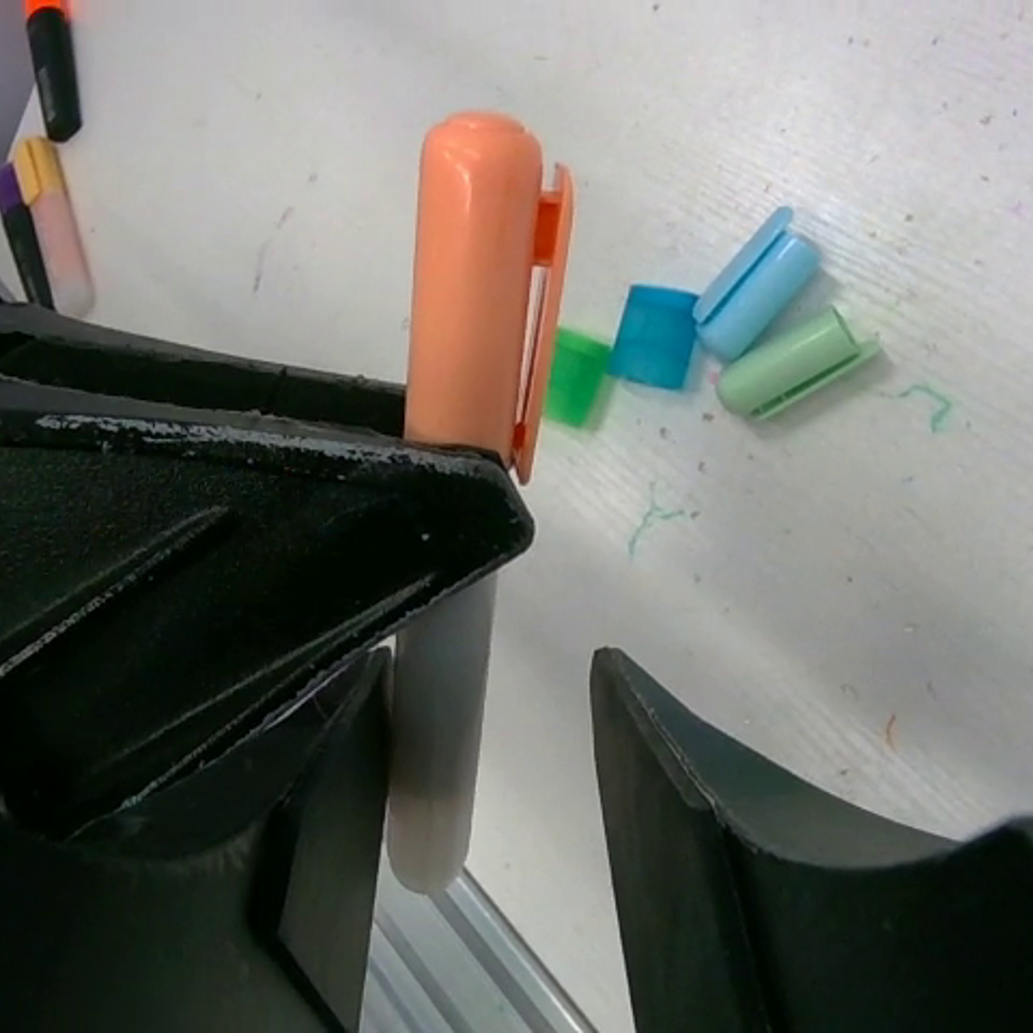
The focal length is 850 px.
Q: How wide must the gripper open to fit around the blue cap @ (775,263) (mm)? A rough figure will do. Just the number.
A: 20
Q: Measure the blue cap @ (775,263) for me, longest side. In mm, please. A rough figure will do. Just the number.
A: 39
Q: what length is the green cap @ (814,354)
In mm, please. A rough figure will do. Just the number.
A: 38
